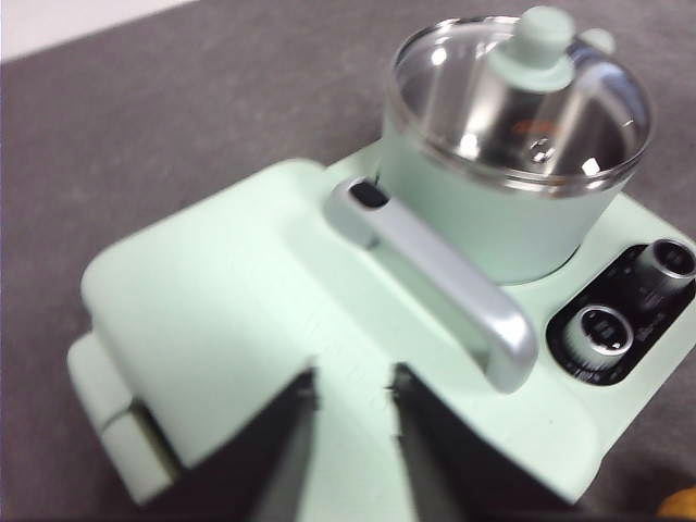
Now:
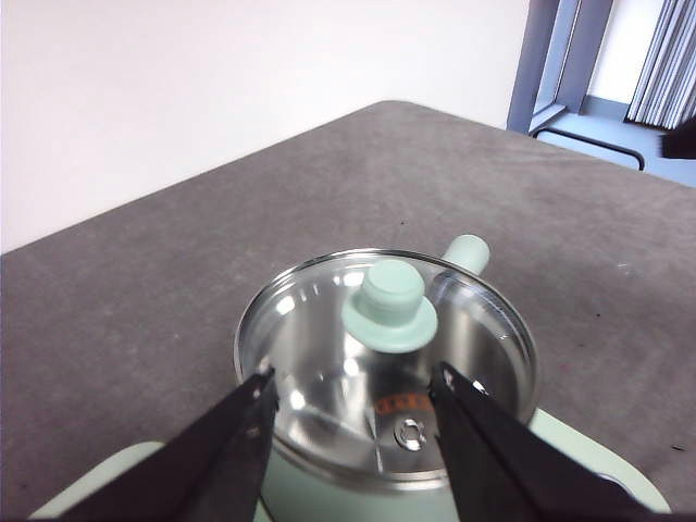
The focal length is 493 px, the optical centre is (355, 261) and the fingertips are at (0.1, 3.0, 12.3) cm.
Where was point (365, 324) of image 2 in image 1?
[510, 66]
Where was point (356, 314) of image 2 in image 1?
[503, 57]
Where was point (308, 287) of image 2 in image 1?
[456, 47]
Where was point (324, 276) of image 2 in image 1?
[472, 39]
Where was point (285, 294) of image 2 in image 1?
[440, 45]
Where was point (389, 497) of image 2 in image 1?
[507, 194]
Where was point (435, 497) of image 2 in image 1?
[535, 199]
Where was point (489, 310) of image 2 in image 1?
[606, 91]
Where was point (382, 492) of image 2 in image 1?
[505, 187]
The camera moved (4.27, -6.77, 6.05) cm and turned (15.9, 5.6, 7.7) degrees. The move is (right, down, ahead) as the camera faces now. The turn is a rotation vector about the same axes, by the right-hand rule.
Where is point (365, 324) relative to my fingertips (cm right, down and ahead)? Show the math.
Match in image 1: (510, 66)
Lens distortion: small
Corrected for the turn = (510, 66) rotated by (-15.9, -5.6, -7.7) degrees = (434, 200)
Disparity in y = 200 − 324 = -124 px
Pixels from centre = 200 − 261 = -61 px
Depth = (focal length × move down − pixels from centre × move ahead) / disparity = (493 × (-6.77) − (-61) × 6.05) / (-124) = (-3337.61 − (-369.05)) / (-124) = -2968.56 / (-124) = 23.9 cm
Right of the camera = (x − centre x) × depth / focal length = (365 − 355) × 23.9 / 493 = 0.5 cm
Down from the camera = (y − centre y) × depth / focal length = (324 − 261) × 23.9 / 493 = 3.1 cm
Offset = (right, down, depth) − fingertips = (0.5, 3.1, 23.9) − (0.1, 3.0, 12.3) = (0.4, 0.1, 11.6) cm
Between the fingers? no
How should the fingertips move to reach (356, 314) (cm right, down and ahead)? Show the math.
Match in image 1: (503, 57)
Lens distortion: small
Corrected for the turn = (503, 57) rotated by (-15.9, -5.6, -7.7) degrees = (426, 194)
Disparity in y = 194 − 314 = -120 px
Pixels from centre = 194 − 261 = -67 px
Depth = (focal length × move down − pixels from centre × move ahead) / disparity = (493 × (-6.77) − (-67) × 6.05) / (-120) = (-3337.61 − (-405.35)) / (-120) = -2932.26 / (-120) = 24.4 cm
Right of the camera = (x − centre x) × depth / focal length = (356 − 355) × 24.4 / 493 = 0.0 cm
Down from the camera = (y − centre y) × depth / focal length = (314 − 261) × 24.4 / 493 = 2.6 cm
Offset = (right, down, depth) − fingertips = (0.0, 2.6, 24.4) − (0.1, 3.0, 12.3) = (-0.1, -0.4, 12.1) cm
Between the fingers? no
